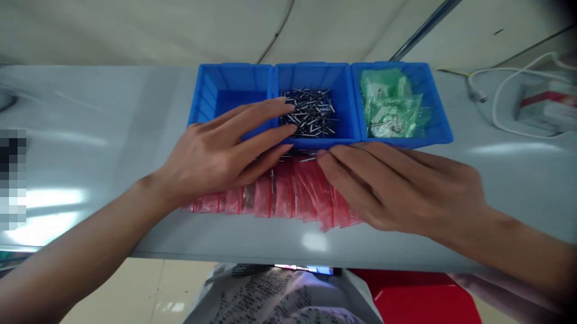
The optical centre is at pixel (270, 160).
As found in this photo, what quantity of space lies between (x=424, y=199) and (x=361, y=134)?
4.07 inches

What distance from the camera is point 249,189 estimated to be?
0.593 feet

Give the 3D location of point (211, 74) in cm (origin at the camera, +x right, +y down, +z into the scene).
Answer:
(-8.2, -16.0, 19.9)

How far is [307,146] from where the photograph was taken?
6.09 inches

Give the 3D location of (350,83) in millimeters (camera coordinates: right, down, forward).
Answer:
(100, -127, 176)

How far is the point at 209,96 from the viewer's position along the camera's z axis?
0.672 feet

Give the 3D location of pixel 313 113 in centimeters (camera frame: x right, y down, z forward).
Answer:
(6.3, -9.1, 20.6)

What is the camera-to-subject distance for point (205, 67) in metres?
0.19

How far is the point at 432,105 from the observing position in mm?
170

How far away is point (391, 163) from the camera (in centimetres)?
9.9

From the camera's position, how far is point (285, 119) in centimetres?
21.2

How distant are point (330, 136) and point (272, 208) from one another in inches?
6.05

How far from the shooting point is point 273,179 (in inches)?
7.14

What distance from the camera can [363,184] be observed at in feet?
0.34
